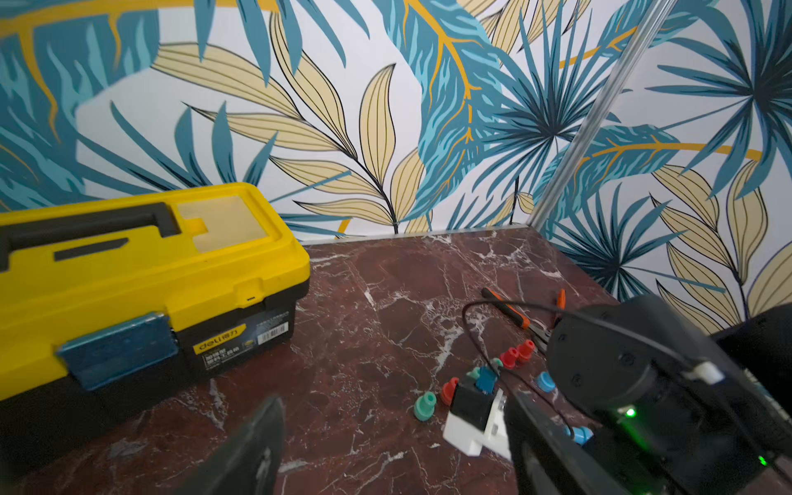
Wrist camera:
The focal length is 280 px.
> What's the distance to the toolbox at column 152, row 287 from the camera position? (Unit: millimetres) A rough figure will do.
Depth: 240 mm.
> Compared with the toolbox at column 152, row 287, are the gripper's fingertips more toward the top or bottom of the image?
The gripper's fingertips are nearer the bottom of the image than the toolbox at column 152, row 287.
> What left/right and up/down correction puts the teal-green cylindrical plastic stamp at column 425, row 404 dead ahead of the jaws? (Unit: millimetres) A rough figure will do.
Needs 39 mm right and 256 mm down to point at the teal-green cylindrical plastic stamp at column 425, row 404.
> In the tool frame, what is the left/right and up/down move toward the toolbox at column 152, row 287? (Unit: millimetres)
To line the gripper up with the toolbox at column 152, row 287 in its own frame, it should move 211 mm left and 50 mm down.
